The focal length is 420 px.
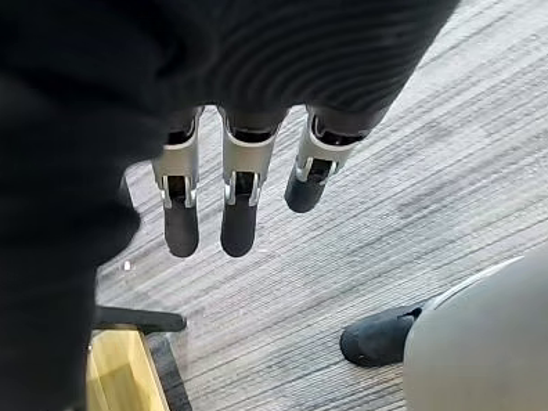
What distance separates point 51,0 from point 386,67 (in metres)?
0.066

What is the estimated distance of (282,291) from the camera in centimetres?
57.6

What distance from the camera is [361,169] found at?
23.06 inches

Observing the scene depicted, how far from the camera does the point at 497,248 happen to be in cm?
51.7

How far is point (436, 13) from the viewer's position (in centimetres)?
8.3

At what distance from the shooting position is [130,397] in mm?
500

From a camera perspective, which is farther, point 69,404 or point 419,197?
point 419,197

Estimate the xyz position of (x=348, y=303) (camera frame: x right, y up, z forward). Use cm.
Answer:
(9.5, -12.9, 54.7)

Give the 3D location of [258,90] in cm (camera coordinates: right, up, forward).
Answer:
(-0.4, 2.4, 9.3)

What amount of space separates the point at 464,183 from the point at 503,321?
478mm

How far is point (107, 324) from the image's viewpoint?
0.463 metres

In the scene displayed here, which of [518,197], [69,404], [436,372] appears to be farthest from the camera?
[518,197]

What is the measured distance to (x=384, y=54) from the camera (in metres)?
0.089

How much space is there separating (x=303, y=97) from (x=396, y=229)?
48.0cm

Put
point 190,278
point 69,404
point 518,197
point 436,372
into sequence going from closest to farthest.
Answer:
point 69,404 < point 436,372 < point 518,197 < point 190,278

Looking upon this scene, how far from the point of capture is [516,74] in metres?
0.558

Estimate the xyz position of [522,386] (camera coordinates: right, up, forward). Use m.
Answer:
(0.053, -0.039, 0.093)

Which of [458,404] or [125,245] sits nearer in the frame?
[125,245]

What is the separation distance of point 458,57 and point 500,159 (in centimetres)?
14.2

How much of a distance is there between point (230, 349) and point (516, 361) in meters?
0.525

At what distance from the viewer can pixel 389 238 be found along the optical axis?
0.554 m

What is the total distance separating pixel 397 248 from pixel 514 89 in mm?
226

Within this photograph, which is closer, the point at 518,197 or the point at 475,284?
the point at 475,284
